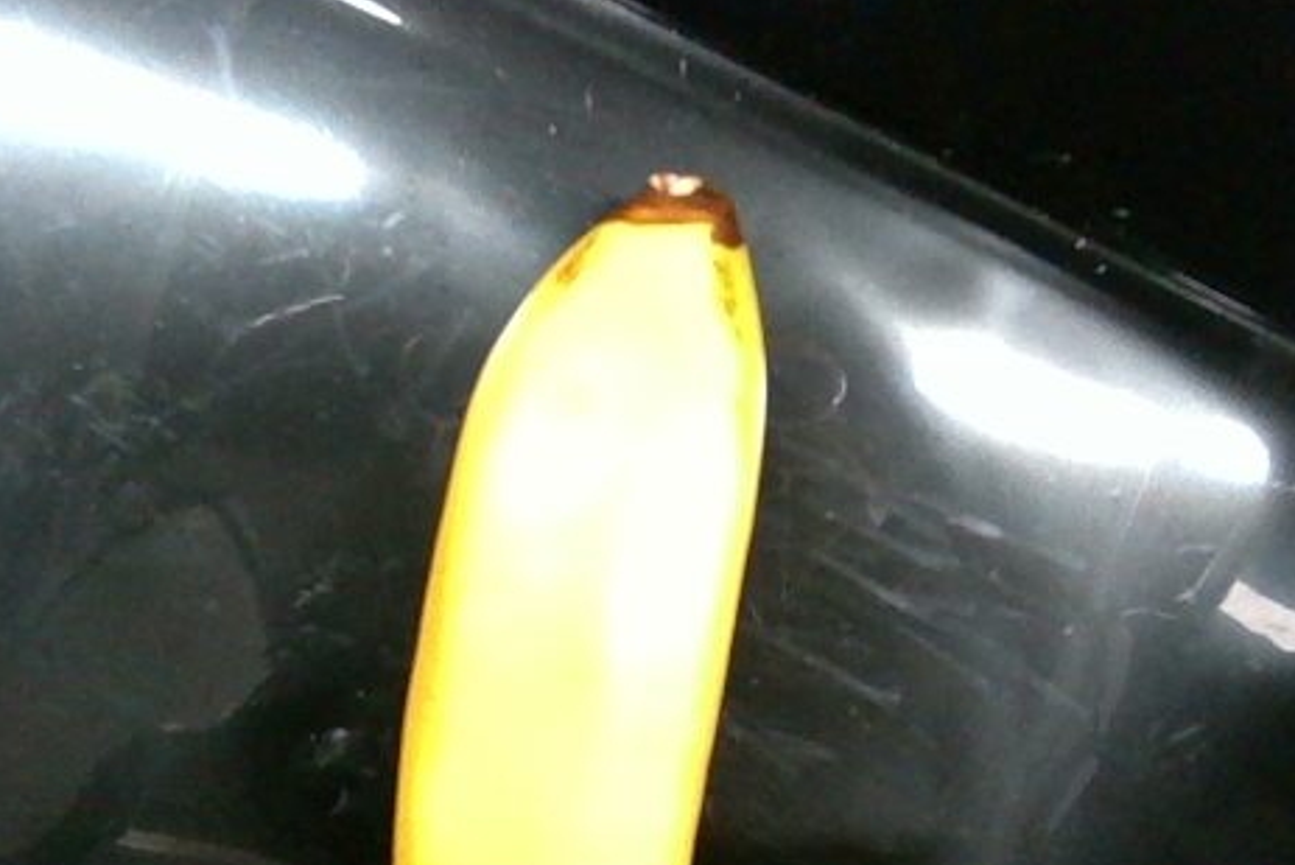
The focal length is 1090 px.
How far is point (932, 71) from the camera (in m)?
0.122
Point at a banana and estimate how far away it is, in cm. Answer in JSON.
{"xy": [583, 690], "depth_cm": 11.5}
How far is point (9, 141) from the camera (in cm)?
14.1
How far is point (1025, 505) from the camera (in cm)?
15.1
